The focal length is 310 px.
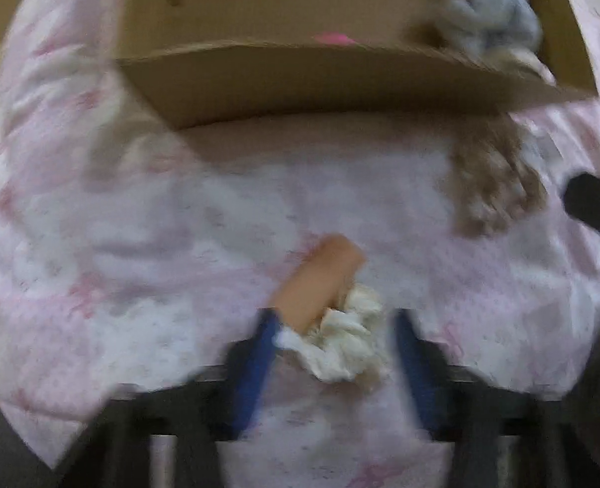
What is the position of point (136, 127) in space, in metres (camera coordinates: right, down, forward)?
(-0.096, -0.065, 0.150)

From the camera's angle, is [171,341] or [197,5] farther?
[197,5]

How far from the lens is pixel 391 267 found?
0.527 ft

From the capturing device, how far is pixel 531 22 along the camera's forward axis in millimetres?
136

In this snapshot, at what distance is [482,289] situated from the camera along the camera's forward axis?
0.165 meters

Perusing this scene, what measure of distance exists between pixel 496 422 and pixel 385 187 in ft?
0.438

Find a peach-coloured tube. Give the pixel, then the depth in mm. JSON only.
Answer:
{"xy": [321, 285], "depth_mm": 139}

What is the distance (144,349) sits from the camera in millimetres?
131

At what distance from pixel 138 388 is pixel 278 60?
0.152 metres

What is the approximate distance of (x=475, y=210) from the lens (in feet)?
0.540

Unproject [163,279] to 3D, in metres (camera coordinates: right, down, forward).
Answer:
(-0.068, 0.018, 0.141)

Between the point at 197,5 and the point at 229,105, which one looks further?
the point at 197,5

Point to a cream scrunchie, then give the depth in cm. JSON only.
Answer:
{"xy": [344, 344], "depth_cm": 12.4}

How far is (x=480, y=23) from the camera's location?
146 millimetres

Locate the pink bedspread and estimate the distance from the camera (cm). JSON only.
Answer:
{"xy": [140, 245], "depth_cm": 13.9}

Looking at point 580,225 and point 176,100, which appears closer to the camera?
point 176,100

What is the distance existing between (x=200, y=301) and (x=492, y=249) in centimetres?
17.7

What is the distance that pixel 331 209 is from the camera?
0.518 ft

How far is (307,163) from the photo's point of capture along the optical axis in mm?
159

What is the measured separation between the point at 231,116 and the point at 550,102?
0.210m
